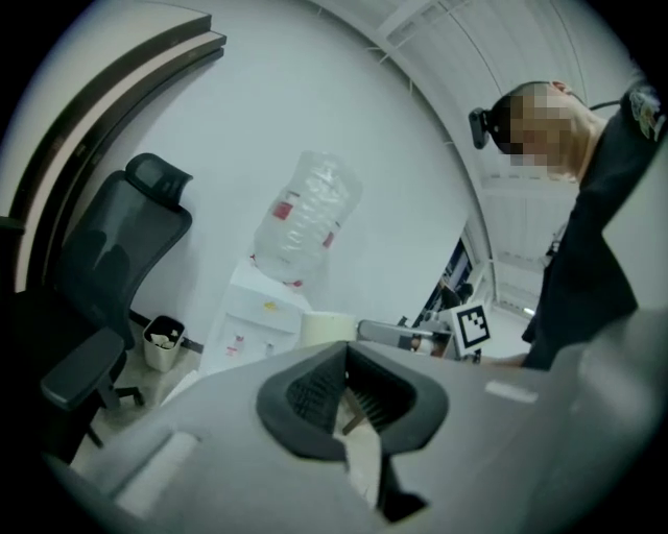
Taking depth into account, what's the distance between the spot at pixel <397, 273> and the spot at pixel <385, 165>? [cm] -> Approximately 85.5 centimetres.
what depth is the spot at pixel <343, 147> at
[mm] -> Approximately 829 millimetres.
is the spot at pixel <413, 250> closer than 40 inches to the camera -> No.
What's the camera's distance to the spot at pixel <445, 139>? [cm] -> Approximately 117.5 centimetres.
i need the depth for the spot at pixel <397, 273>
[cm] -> Approximately 129.0 centimetres.
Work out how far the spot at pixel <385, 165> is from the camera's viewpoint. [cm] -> Approximately 97.8 centimetres.
